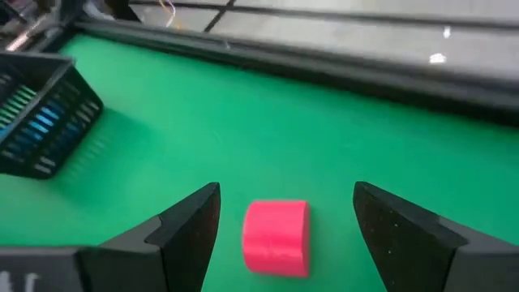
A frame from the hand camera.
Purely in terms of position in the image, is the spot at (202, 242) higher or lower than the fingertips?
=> Lower.
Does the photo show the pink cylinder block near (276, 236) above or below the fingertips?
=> Below.
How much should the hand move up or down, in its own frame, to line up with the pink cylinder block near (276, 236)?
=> 0.030 m down.
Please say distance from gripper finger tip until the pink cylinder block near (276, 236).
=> Roughly 0.032 m.
